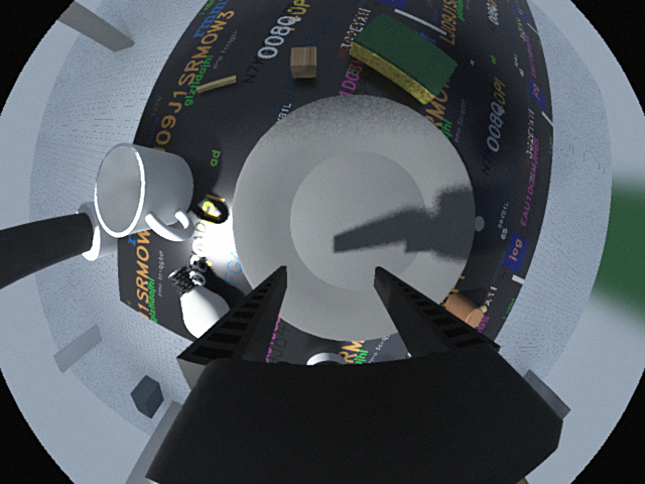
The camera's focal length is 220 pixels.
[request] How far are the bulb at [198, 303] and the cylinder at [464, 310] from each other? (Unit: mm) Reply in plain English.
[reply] Straight line: 279 mm.
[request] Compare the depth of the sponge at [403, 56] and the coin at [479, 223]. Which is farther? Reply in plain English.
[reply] The coin.
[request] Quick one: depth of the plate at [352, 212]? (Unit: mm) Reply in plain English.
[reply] Roughly 203 mm.
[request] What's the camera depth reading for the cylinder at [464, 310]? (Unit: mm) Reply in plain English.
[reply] It's about 195 mm away.
